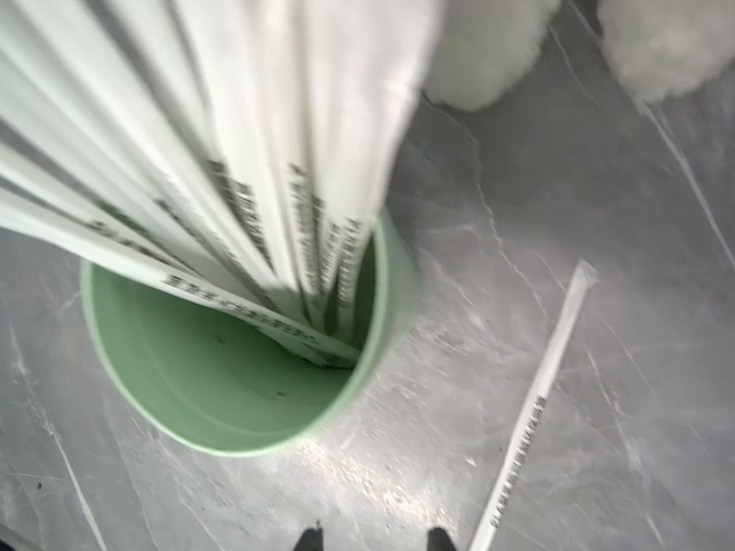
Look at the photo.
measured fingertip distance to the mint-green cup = 10.6cm
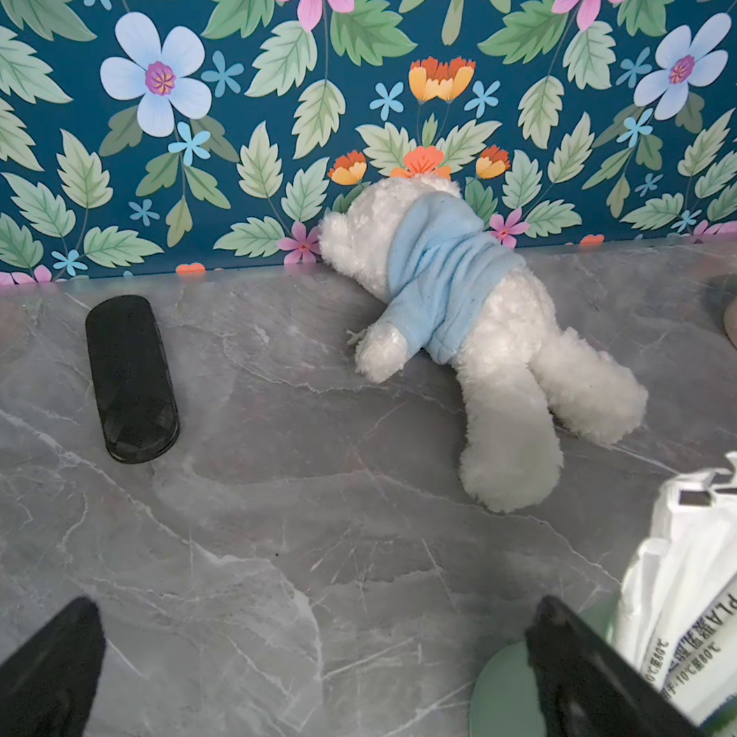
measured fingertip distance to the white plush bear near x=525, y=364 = 32.7cm
